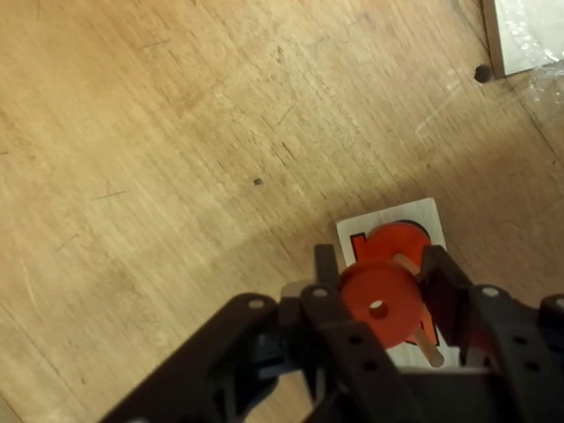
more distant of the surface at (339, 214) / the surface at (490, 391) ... The surface at (339, 214)
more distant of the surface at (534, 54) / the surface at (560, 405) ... The surface at (534, 54)
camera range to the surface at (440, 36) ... 22.3 centimeters
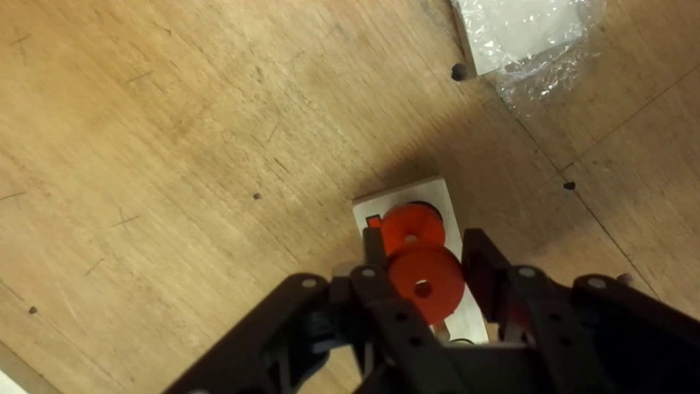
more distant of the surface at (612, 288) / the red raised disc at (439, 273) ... The red raised disc at (439, 273)
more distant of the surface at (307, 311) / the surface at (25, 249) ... The surface at (25, 249)
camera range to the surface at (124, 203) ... 24.0 centimeters
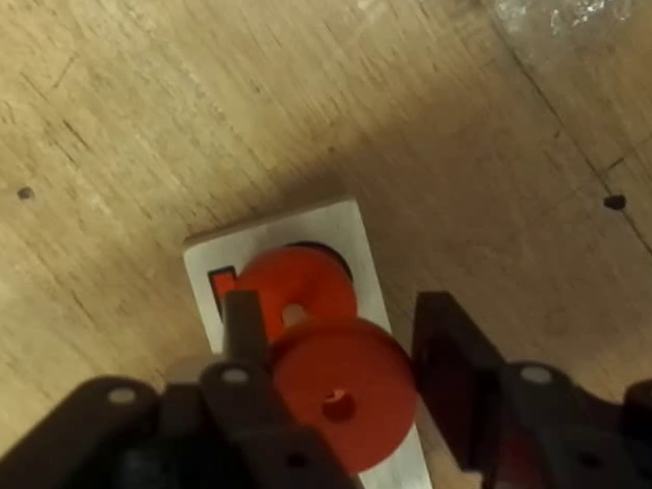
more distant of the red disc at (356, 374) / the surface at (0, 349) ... The surface at (0, 349)
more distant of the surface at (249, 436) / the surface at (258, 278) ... The surface at (258, 278)
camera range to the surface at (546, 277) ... 25.2 centimeters
